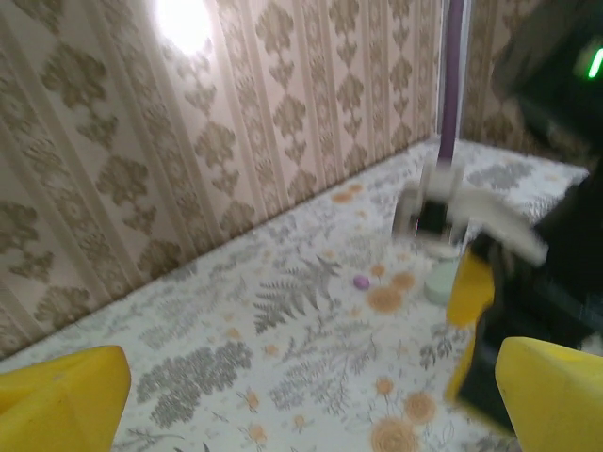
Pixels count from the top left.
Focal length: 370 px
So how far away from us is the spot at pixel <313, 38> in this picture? ~592 millimeters
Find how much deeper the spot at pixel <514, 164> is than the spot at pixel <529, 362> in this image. ~616 millimeters
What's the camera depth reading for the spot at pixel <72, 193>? ~465 millimeters
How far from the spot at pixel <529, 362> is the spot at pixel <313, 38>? ~613 millimeters
